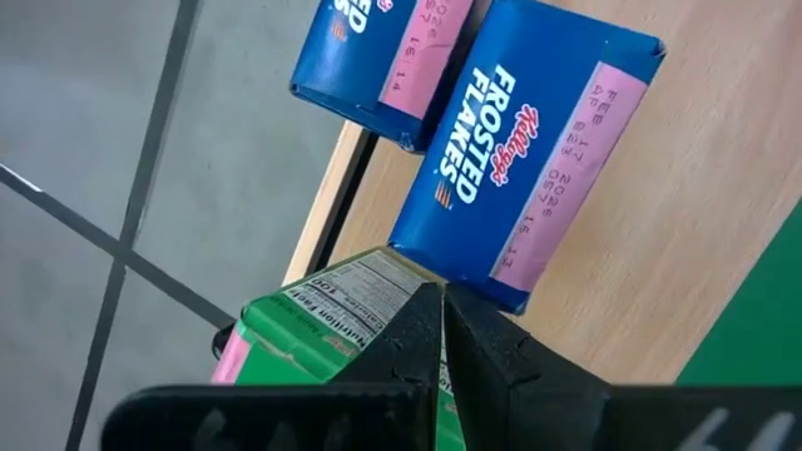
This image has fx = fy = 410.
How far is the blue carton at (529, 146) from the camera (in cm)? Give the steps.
Actual span ~ 3.8 cm
Edges: (448, 103), (593, 181)
Apparent span = sqrt((593 - 448)**2 + (181 - 103)**2) = 165 px
Distance = focal length * actual span / apparent span = 410 * 3.8 / 165 = 9.4 cm
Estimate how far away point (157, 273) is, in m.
1.456
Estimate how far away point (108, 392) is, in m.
1.616
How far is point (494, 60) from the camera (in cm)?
9.2
